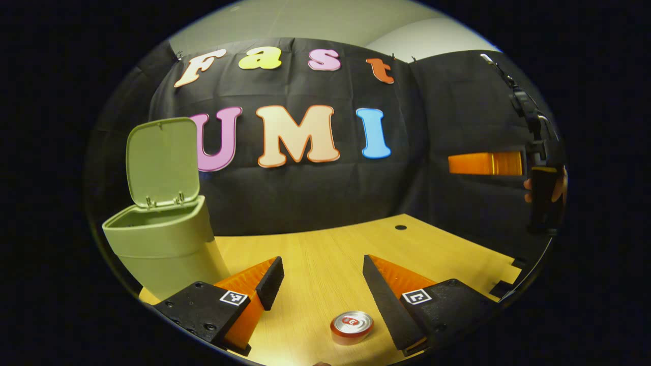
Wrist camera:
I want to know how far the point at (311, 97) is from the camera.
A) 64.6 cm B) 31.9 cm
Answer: A
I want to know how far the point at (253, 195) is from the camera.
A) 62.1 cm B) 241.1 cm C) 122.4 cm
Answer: A
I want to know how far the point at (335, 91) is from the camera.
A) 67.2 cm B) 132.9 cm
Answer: A
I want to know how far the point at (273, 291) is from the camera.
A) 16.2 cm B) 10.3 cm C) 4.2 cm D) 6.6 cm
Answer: B
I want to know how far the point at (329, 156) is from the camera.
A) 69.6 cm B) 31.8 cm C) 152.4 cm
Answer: A
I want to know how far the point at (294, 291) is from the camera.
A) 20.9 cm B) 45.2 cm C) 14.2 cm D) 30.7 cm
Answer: D
